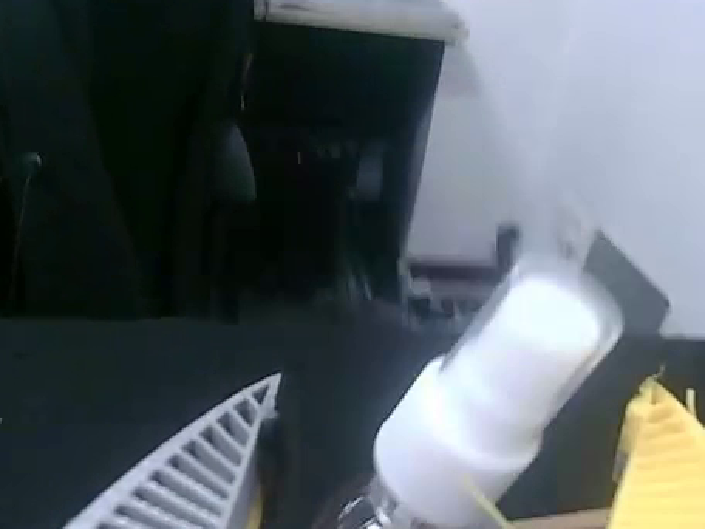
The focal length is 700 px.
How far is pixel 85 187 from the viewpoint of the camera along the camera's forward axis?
53.0 cm

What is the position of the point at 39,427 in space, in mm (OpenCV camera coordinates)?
(-125, 65, 285)

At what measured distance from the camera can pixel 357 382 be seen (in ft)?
1.090

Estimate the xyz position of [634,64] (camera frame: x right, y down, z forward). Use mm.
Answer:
(514, -365, 1277)

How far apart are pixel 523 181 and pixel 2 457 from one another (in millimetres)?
1509

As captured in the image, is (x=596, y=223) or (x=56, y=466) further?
(x=596, y=223)

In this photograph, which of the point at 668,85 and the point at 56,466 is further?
the point at 668,85

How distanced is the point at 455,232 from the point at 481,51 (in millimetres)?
439

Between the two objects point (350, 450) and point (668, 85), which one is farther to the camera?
point (668, 85)

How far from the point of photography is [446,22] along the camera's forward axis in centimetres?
136.0

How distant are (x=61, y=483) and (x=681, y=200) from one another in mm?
1093

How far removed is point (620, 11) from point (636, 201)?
14.73 inches

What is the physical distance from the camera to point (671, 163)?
3.802 ft

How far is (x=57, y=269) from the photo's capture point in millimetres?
551

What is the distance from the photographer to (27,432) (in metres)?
0.282

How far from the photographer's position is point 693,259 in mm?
1088

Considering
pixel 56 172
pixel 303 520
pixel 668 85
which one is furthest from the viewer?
pixel 668 85

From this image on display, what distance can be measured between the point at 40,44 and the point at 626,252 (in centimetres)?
106.8

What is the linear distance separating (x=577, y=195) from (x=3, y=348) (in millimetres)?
1318

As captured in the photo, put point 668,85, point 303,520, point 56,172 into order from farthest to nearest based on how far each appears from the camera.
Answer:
point 668,85 > point 56,172 > point 303,520

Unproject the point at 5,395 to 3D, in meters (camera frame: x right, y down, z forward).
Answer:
(-0.145, 0.055, 0.298)

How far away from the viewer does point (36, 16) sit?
1.564 ft

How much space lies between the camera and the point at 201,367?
1.073 feet
